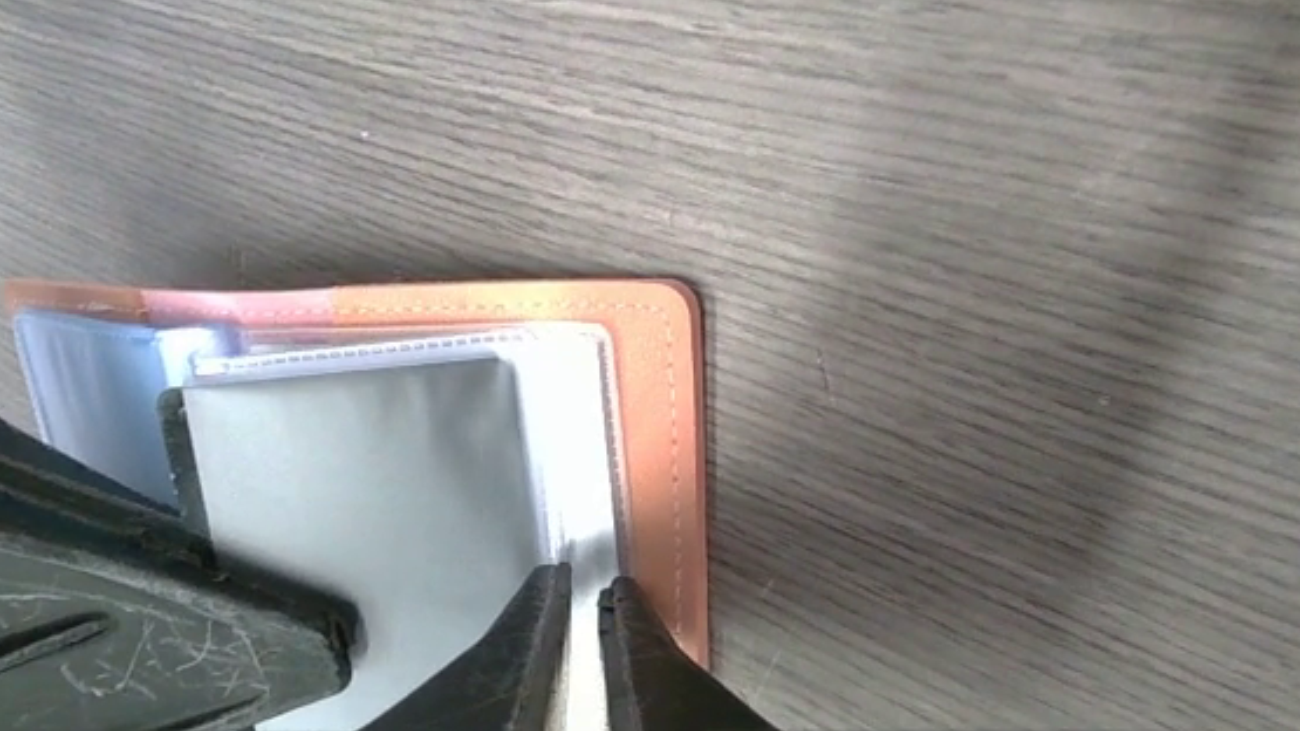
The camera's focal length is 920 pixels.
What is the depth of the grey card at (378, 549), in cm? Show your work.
Real span ≈ 4.7 cm
Edge pixels: (246, 559), (540, 537)
Span in pixels = √((540 - 246)² + (559 - 537)²) = 295 px
Depth = focal length × real span / span in pixels = 920 × 4.7 / 295 = 14.7 cm
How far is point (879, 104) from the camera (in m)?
0.105
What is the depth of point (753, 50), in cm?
11.1
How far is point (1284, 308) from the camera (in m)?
0.090
